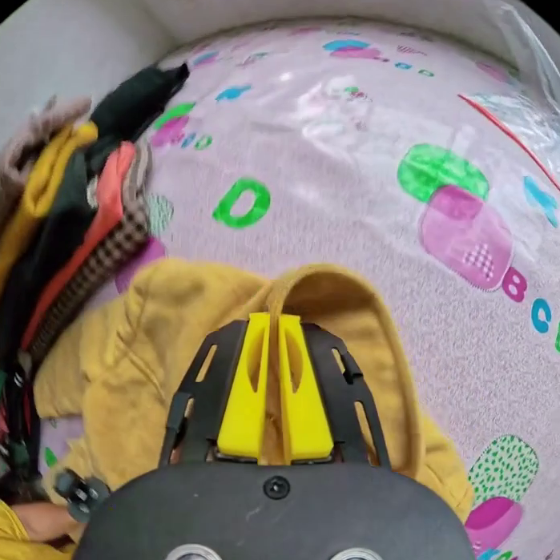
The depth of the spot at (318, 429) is 58 mm.
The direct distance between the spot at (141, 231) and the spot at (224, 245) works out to 160 mm.
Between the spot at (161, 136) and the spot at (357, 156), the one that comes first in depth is the spot at (357, 156).
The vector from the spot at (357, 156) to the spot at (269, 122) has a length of 201 mm.
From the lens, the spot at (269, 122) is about 390 mm away.
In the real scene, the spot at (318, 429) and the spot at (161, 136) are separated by 728 mm, point to point.
